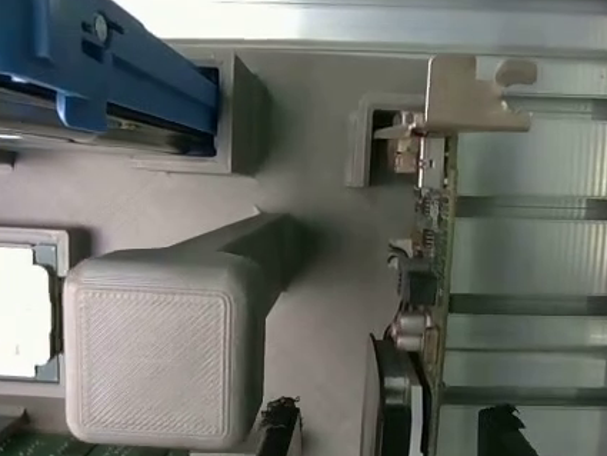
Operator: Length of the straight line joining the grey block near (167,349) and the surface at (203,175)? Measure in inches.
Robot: 5.7 in
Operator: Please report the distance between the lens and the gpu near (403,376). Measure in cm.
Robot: 15.2 cm
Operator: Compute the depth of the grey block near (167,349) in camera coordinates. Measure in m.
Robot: 0.083 m
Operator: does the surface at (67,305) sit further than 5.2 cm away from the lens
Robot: yes
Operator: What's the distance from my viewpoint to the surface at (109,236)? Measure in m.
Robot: 0.228 m
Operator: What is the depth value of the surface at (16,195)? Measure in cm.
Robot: 23.0 cm
